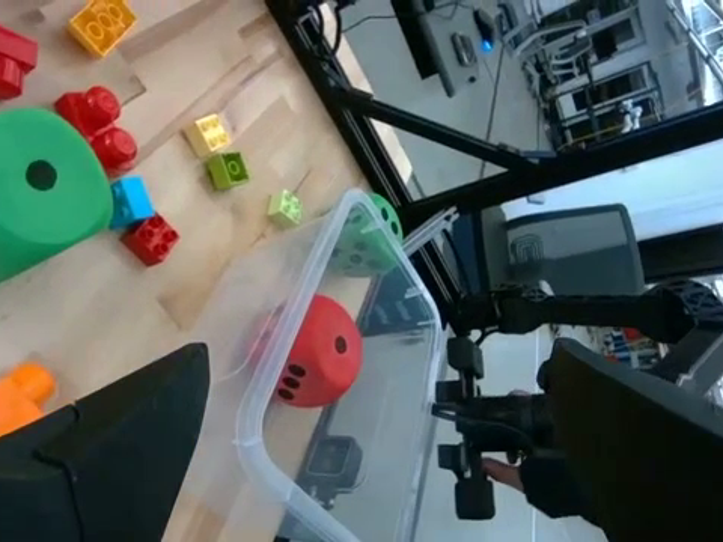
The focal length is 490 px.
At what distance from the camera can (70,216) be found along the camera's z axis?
0.860ft

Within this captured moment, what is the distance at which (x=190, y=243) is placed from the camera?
1.422 ft

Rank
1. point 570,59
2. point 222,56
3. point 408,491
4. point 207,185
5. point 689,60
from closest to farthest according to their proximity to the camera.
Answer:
point 408,491 < point 207,185 < point 222,56 < point 689,60 < point 570,59

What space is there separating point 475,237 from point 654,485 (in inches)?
84.26

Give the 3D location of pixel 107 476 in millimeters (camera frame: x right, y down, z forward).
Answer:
(-35, 29, 65)

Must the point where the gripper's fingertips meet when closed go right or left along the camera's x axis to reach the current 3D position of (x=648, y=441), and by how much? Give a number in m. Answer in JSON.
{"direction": "right", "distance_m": 0.041}

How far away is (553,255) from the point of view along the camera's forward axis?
2.380 meters

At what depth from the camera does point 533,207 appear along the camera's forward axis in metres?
2.602

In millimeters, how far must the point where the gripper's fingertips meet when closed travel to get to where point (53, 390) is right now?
270

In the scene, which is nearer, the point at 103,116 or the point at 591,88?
the point at 103,116

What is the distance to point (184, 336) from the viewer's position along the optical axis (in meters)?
0.406

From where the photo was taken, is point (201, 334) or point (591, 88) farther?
point (591, 88)

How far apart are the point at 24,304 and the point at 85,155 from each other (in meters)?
0.109

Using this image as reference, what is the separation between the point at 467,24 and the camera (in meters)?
1.291

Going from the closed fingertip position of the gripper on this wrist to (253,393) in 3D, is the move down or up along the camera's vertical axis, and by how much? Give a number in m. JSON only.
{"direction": "down", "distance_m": 0.047}

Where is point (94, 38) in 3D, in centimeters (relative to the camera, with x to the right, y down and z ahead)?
(-21.0, -18.2, 36.8)

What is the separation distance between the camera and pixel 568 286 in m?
2.249

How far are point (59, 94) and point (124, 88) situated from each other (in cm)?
6.3

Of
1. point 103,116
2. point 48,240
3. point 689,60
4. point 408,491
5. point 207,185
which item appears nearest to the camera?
point 48,240

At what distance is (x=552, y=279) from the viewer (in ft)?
7.567

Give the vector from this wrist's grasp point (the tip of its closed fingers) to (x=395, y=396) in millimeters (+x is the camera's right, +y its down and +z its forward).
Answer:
(29, 101, 363)

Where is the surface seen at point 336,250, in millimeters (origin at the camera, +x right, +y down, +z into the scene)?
(-25, -19, 467)

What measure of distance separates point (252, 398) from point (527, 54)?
5764mm

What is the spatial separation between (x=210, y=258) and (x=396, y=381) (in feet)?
0.709

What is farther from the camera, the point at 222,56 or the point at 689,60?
the point at 689,60

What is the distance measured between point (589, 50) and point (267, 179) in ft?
18.120

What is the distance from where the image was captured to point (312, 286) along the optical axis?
32.9 cm
